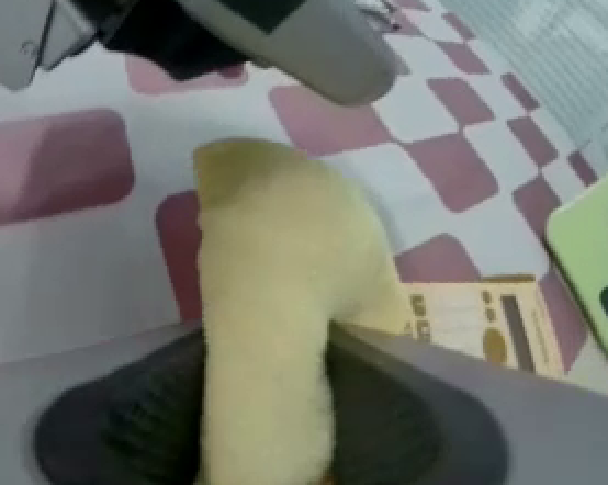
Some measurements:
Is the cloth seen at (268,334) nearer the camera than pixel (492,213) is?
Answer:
Yep.
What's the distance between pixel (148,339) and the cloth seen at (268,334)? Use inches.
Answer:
About 1.4 inches.
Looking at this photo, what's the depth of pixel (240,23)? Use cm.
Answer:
About 7.2 centimeters.
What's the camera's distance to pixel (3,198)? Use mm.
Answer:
About 115 millimeters.
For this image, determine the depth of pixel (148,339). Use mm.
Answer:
About 90 millimeters.
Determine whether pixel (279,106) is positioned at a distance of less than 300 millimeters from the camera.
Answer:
Yep.
